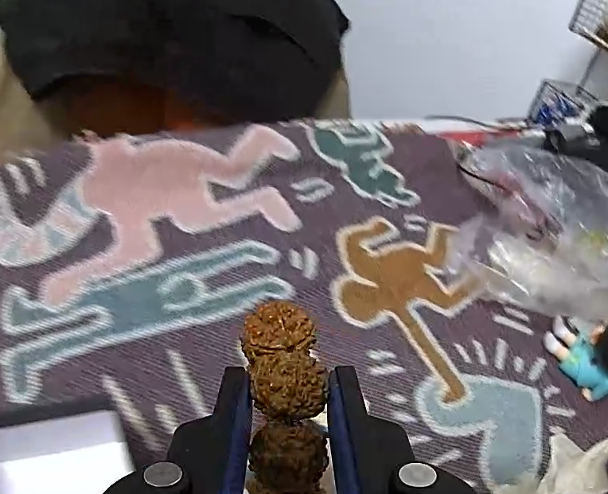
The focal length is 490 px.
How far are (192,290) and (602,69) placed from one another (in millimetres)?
826

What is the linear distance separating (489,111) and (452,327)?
761 millimetres

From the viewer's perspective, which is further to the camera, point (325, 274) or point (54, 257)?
point (325, 274)

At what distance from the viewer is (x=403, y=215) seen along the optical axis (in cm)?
48.8

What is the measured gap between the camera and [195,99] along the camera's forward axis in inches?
23.58

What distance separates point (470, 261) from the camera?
1.311 ft

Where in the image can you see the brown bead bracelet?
(286,441)

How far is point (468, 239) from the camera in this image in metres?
0.435

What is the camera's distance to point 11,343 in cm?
28.7

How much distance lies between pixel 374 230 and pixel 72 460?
12.84 inches

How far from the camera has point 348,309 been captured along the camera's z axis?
381 millimetres

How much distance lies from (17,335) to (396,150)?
1.430 ft

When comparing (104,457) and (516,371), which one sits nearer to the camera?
(104,457)

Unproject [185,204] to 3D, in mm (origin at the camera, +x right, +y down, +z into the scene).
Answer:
(-105, -38, 426)

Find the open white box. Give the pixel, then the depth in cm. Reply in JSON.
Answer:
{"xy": [36, 465], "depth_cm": 23.3}

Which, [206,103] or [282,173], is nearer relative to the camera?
[282,173]

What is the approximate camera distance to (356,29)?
1.295 meters

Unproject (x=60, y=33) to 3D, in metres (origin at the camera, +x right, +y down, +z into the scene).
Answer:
(-0.280, -0.250, 0.481)

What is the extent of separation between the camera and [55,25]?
480 mm
